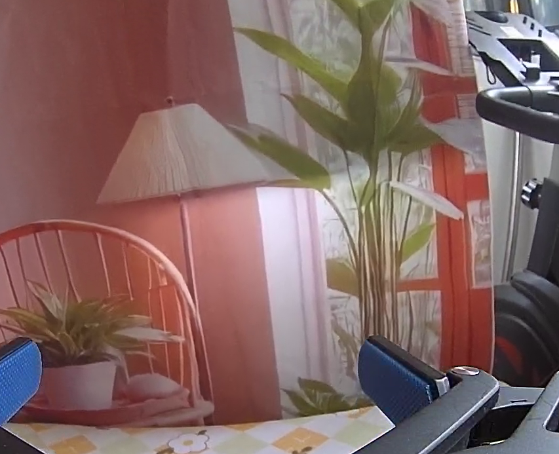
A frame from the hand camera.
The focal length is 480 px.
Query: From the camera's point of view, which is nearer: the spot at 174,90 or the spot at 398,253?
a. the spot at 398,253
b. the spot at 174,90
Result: b
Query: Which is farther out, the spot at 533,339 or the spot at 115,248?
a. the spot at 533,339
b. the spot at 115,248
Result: a
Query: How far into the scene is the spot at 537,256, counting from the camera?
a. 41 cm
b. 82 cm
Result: b
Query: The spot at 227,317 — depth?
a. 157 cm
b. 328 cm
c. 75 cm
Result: c
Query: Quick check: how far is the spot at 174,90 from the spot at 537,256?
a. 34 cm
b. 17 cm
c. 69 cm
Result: c
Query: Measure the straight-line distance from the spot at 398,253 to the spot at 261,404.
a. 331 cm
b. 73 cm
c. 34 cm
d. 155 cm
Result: c
